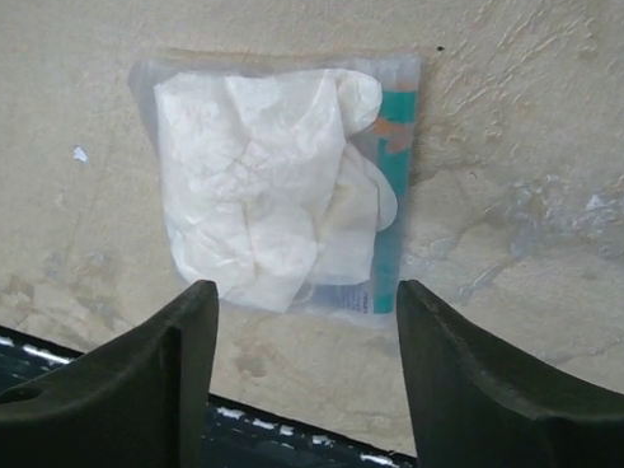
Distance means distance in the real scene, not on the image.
<question>How far is it from pixel (x=59, y=361) over to pixel (x=93, y=280)? Use a full sentence.</question>
<answer>Pixel (x=93, y=280) lies at a distance from pixel (x=59, y=361) of about 2.0 inches.</answer>
<question>Distance of pixel (x=442, y=165) from the lens? Use a full sentence.</question>
<answer>Measured from the camera, pixel (x=442, y=165) is 7.0 inches away.</answer>
<question>need distance pixel (x=521, y=293) to pixel (x=442, y=165)
Use a full sentence.</question>
<answer>Measured in 3D, the distance from pixel (x=521, y=293) to pixel (x=442, y=165) is 2.2 inches.</answer>
<question>How far from the camera would you say pixel (x=132, y=368) is? Use a full sentence.</question>
<answer>The camera sees pixel (x=132, y=368) at a depth of 3.4 inches.</answer>
<question>What distance separates pixel (x=366, y=340) from pixel (x=132, y=368)? Use a full sentence.</question>
<answer>The segment joining pixel (x=366, y=340) and pixel (x=132, y=368) has a length of 5.6 inches.</answer>
